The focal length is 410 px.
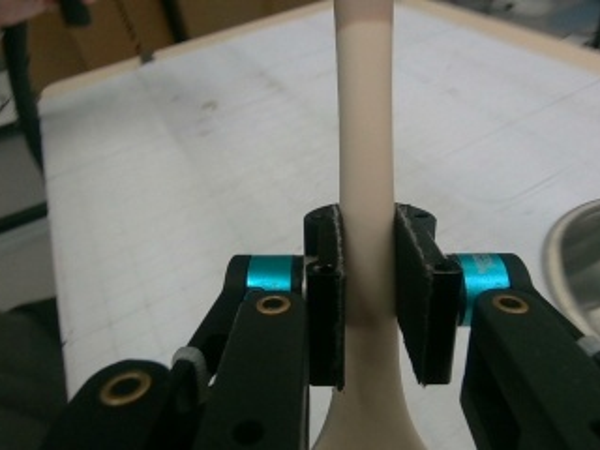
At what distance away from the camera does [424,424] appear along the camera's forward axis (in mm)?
185

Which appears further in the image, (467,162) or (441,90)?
(441,90)

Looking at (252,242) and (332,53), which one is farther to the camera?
(332,53)

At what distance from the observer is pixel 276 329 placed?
6.1cm

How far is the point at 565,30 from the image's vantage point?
2.000m

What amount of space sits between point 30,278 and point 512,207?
1473mm

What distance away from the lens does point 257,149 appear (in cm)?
37.2

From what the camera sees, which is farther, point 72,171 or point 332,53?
point 332,53

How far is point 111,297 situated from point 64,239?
0.084 metres

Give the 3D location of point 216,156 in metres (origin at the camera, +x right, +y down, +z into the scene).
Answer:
(-0.075, -0.062, 0.373)

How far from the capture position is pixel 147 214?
0.327 metres

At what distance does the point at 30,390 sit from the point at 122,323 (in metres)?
0.082

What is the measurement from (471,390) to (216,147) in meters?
0.349

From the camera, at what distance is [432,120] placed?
1.199ft

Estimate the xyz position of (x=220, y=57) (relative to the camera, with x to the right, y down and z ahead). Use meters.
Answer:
(-0.105, -0.222, 0.545)

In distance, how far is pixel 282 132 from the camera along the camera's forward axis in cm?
38.7

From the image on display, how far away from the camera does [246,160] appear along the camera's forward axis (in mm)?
361

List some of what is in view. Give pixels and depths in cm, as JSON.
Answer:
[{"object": "spoon", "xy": [362, 120], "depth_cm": 8.2}]
